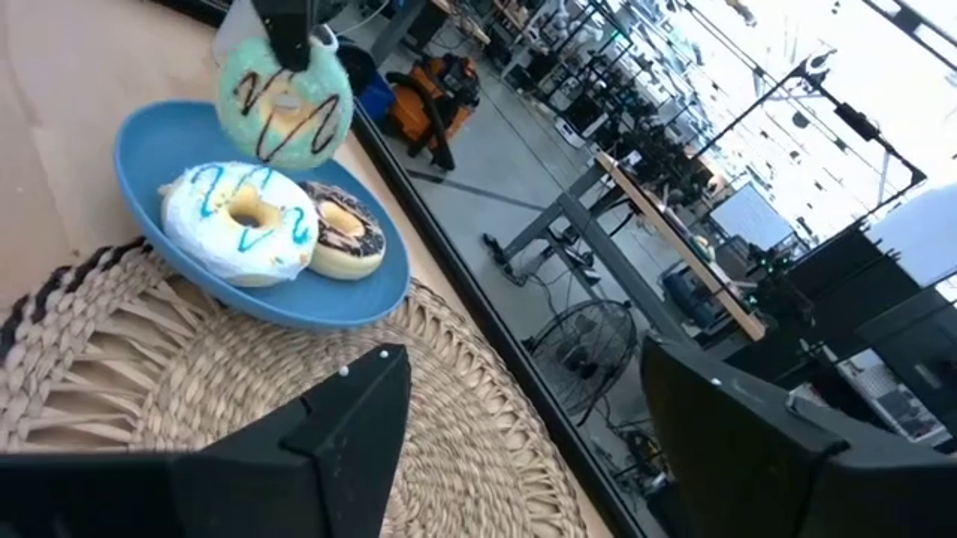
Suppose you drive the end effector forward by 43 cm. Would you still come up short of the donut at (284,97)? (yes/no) no
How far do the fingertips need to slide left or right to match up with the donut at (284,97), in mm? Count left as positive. +133
